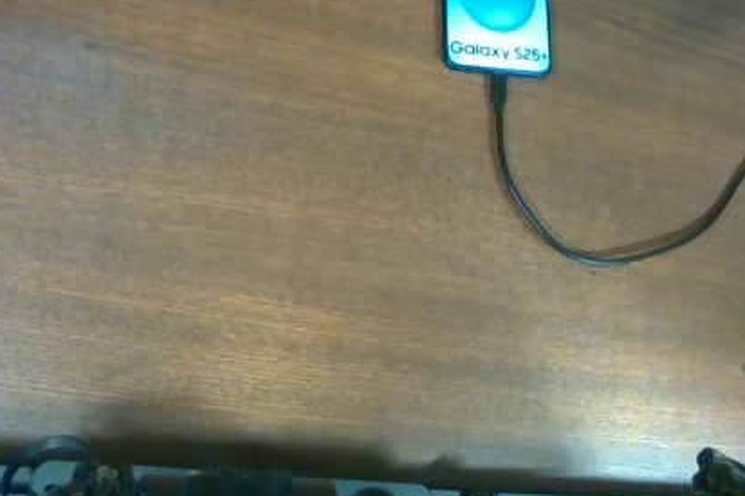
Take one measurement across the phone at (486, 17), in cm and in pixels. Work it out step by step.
True span ≈ 7.4 cm
Edge pixels: (444, 17), (549, 17)
Span in pixels = 549 - 444 = 105 px
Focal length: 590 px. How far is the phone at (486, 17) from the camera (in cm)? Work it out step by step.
Distance from the camera = focal length * true span / span in pixels = 590 * 7.4 / 105 = 41.6 cm
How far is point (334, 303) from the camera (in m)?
0.35
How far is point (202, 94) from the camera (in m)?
0.35
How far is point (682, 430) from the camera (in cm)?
40.2
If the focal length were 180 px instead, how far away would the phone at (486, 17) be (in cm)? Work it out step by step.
Distance from the camera = focal length * true span / span in pixels = 180 * 7.4 / 105 = 12.7 cm
